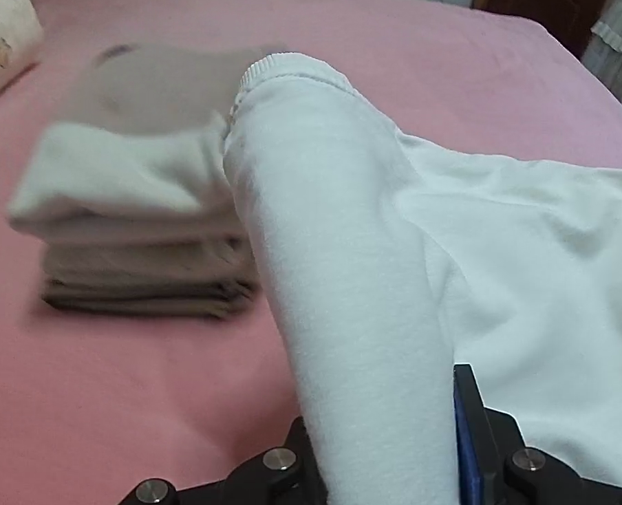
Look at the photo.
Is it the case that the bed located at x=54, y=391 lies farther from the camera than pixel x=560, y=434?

yes

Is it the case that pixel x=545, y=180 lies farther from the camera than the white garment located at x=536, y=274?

yes

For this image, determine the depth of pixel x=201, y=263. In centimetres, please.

35.8 cm

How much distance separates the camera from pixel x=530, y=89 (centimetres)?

82.0 cm

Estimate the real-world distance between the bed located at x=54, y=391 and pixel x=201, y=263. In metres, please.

0.191 m

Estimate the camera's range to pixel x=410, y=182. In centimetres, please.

19.0 cm

